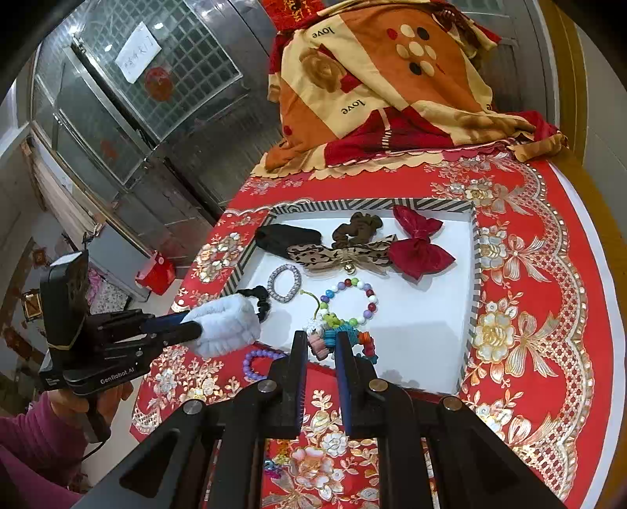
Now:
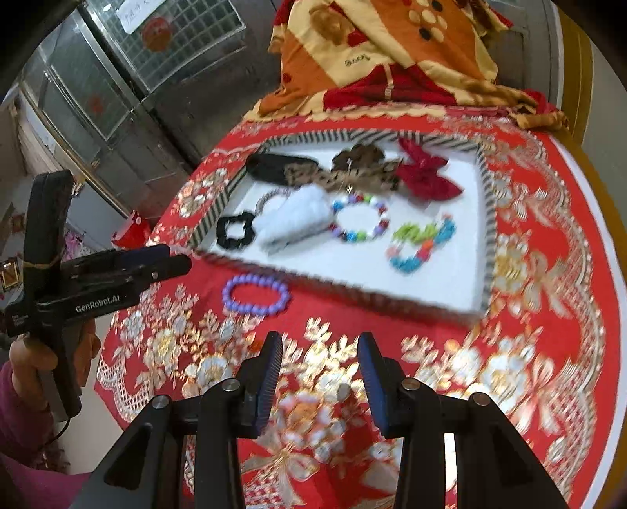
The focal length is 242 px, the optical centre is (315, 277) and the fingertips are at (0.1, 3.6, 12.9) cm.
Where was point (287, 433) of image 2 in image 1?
[298, 477]
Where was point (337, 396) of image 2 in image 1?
[338, 452]
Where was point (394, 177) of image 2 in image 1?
[387, 254]
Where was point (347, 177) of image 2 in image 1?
[346, 254]
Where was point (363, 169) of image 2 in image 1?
[359, 248]
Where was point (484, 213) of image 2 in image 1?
[473, 281]
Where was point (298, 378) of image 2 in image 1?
[307, 436]
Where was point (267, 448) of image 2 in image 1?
[282, 488]
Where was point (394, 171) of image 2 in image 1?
[387, 250]
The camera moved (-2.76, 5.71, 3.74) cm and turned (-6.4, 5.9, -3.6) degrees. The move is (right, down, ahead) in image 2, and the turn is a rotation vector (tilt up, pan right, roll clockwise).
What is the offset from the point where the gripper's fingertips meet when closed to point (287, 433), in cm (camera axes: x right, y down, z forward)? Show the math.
Same point in image 1: (298, 477)
Lens distortion: too large to triangulate
Depth by eye ≈ 17.5 cm
Right of the camera ≈ -2.4 cm
Down from the camera ≈ 13.3 cm
From the fingertips = (right, down, depth) - fingertips = (-2.4, 13.3, 17.5) - (0.1, 3.6, 12.9) = (-2.5, 9.7, 4.6) cm
Would closing now pinch that exact spot? no
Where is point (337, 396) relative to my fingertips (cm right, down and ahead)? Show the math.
Same point in image 1: (338, 452)
Lens distortion: noticeable, but triangulation still works here
Without the rotation = (338, 452) rotated by (6.4, -5.9, 3.6) degrees = (303, 414)
Disparity in x = 303 - 337 = -34 px
Pixels from centre = 303 - 315 = -12 px
Depth = (focal length · move right - pixels from centre · move ahead) / disparity = (242 · (-2.76) - (-12) · 3.74) / (-34) = (-667.92 - (-44.88)) / (-34) = -623.04 / (-34) = 18.3 cm
Right of the camera ≈ 1.8 cm
Down from the camera ≈ 9.9 cm
From the fingertips = (right, down, depth) - fingertips = (1.8, 9.9, 18.3) - (0.1, 3.6, 12.9) = (1.7, 6.3, 5.4) cm
Would closing now pinch that exact spot? no
